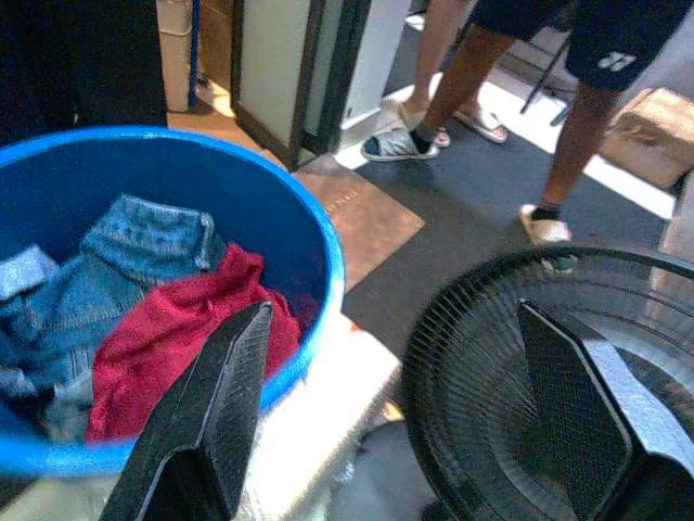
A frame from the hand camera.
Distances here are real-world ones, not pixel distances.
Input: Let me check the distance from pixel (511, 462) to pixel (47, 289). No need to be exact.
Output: 45 cm
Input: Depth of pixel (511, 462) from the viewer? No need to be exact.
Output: 42 cm
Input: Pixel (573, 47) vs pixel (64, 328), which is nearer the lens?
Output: pixel (64, 328)
